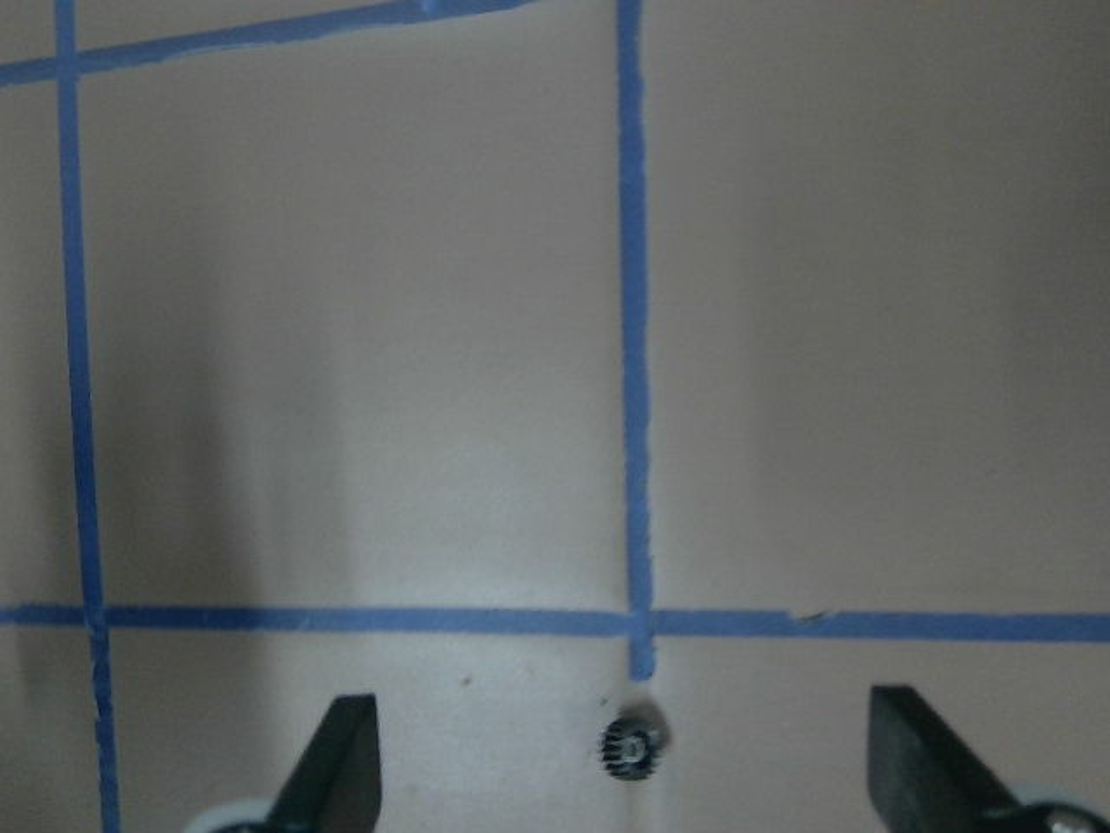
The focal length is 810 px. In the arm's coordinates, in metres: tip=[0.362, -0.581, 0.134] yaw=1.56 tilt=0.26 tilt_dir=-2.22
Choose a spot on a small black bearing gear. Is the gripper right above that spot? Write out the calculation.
Small black bearing gear: pixel (630, 741)
Spot straight below the gripper: (673, 584)
Gap right in the image ≈ -0.018 m
Gap up in the image ≈ -0.060 m
Image right, in the arm's axes = (cos(yaw), sin(yaw)) = (cos(1.56), sin(1.56)) = (0.011, 1.000)
Image up, in the arm's axes = (-sin(yaw), cos(yaw)) = (-1.000, 0.011)
Move = gap right × image right + gap up × image up = -0.018 × (0.011, 1.000) + (-0.060) × (-1.000, 0.011) = (0.060, -0.019) m
Goal = tip + move = (0.362, -0.581) + (0.060, -0.019) = (0.422, -0.600) m
Length of the move = √(0.060² + (-0.019)²) = 0.063 m
Lined up (within 0.02 m)? 0.063 ≥ 0.02, so no
